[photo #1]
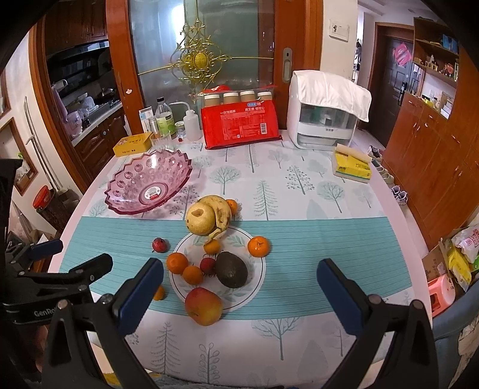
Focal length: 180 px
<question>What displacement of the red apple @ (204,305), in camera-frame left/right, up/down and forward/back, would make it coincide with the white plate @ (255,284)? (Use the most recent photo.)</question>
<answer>8.6 centimeters right, 0.3 centimeters up, 8.0 centimeters forward</answer>
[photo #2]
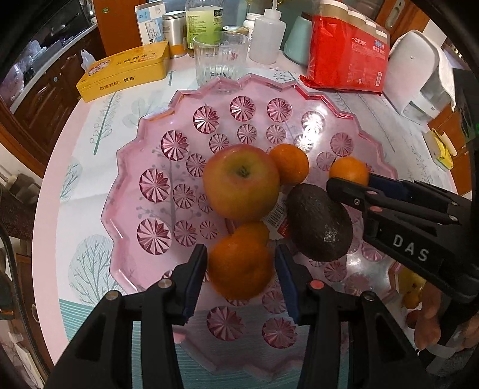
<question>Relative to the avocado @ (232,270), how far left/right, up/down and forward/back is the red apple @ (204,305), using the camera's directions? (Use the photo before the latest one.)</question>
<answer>4.4 centimeters left, 4.5 centimeters down, 5.5 centimeters back</answer>
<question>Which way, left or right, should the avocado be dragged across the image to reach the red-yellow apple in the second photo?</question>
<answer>Left</answer>
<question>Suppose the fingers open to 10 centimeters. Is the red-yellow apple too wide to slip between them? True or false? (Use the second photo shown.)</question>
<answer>False</answer>
